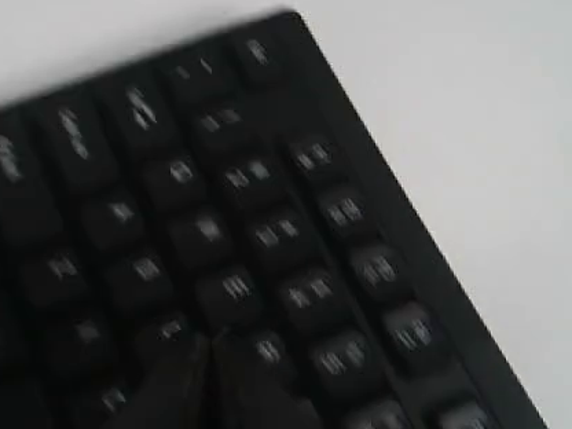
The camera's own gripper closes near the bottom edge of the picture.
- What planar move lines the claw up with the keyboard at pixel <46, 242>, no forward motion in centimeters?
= 4.0 to the left, 0.9 up
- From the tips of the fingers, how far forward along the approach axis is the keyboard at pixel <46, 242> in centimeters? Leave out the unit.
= 6.1
